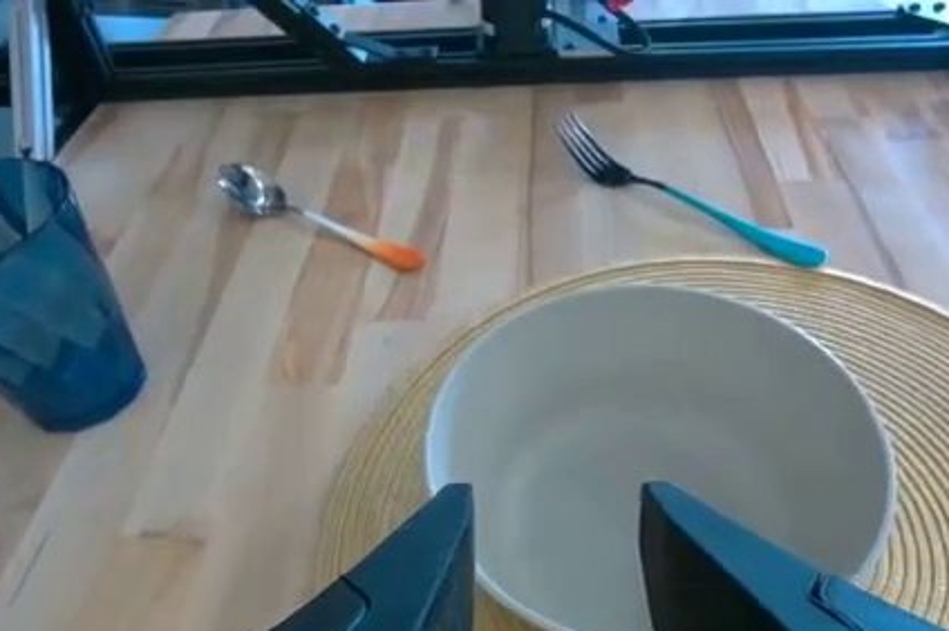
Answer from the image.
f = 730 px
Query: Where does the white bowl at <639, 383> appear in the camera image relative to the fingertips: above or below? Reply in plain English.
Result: The white bowl at <639, 383> appears above the fingertips in the camera image.
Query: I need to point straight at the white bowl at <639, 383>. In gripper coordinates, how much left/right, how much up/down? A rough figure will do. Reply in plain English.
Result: To center the white bowl at <639, 383> on the tool axis, the gripper moves 5 cm to the right and 6 cm down.
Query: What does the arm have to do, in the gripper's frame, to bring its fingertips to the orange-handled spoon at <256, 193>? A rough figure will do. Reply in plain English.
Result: To bring the fingertips to the orange-handled spoon at <256, 193>, the gripper must move 18 cm to the left, 1 cm up and 40 cm forward.
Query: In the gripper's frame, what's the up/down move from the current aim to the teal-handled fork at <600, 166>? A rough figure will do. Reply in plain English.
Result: In the gripper frame, the teal-handled fork at <600, 166>'s up/down displacement from the approach line is 3 cm up.
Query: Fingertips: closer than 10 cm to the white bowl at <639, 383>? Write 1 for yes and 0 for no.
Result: 0
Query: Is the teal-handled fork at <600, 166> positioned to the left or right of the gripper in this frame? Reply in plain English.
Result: In this image, the teal-handled fork at <600, 166> sits on the gripper's right.
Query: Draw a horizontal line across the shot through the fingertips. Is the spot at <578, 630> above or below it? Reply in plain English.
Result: In the shot, the spot at <578, 630> is below the fingertips.
